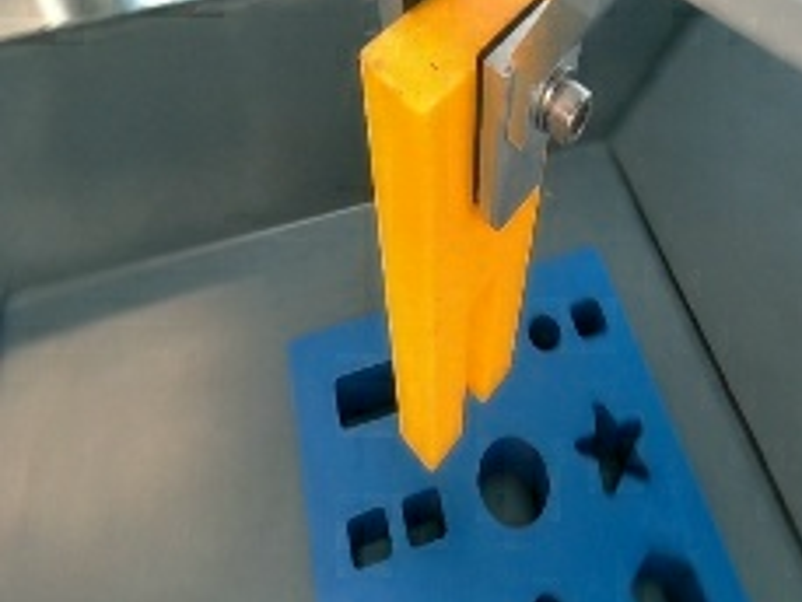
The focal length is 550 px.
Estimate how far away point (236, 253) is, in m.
0.461
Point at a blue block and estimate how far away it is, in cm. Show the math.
Position in the image: (569, 558)
Endpoints: (311, 521), (690, 479)
Apparent span = √((690 - 311)² + (521 - 479)²) = 381 px
Actual span ≈ 22.6 cm
Distance from the camera = focal length × actual span / apparent span = 550 × 22.6 / 381 = 32.6 cm
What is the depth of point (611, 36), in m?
0.464
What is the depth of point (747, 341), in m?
0.395
